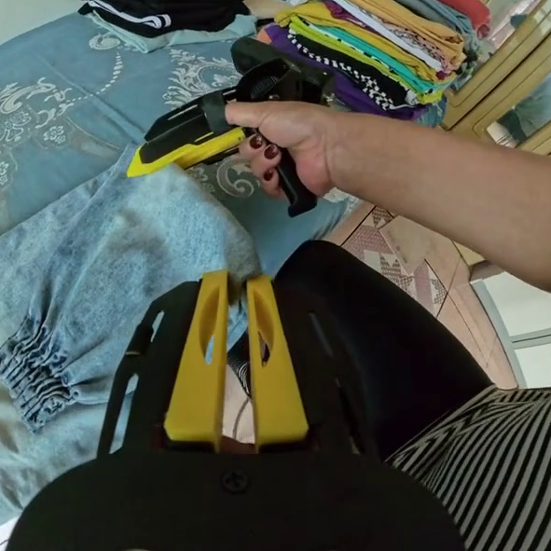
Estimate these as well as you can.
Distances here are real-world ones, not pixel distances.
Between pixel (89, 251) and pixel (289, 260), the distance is 32.4 centimetres.
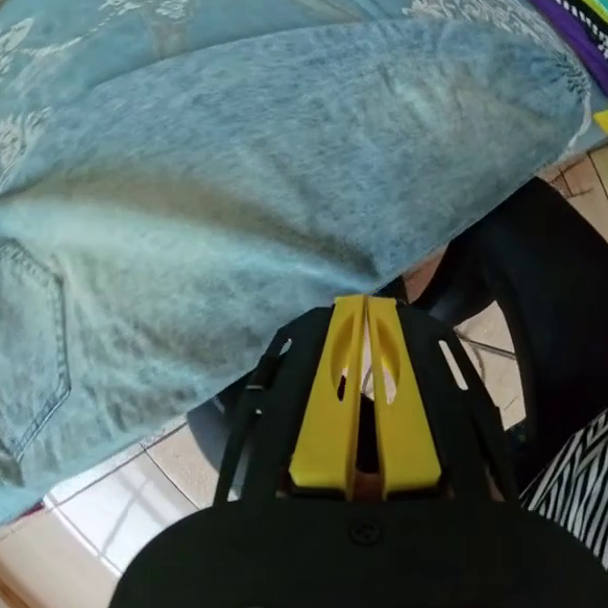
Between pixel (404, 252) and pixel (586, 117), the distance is 57.1 centimetres.
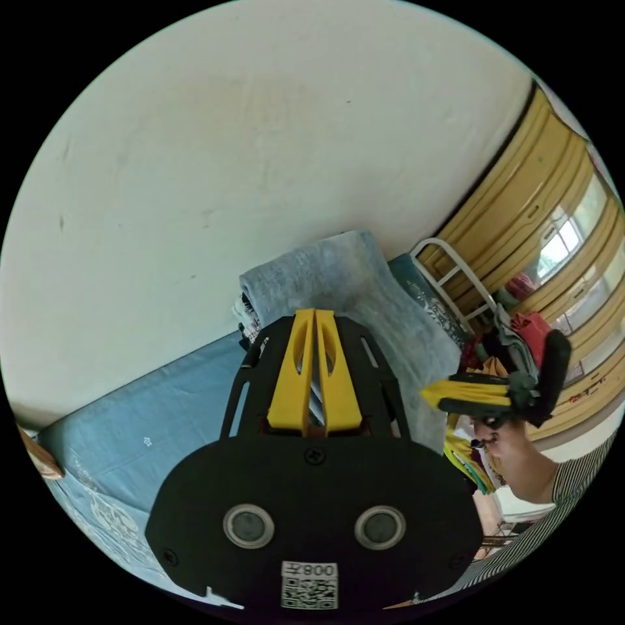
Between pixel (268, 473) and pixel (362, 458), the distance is 2.9 centimetres.
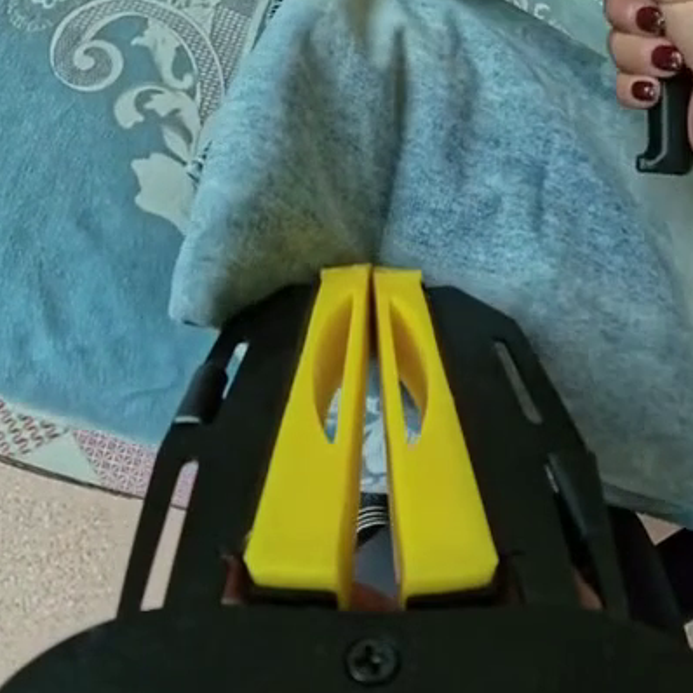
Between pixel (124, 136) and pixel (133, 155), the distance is 1.2 centimetres.
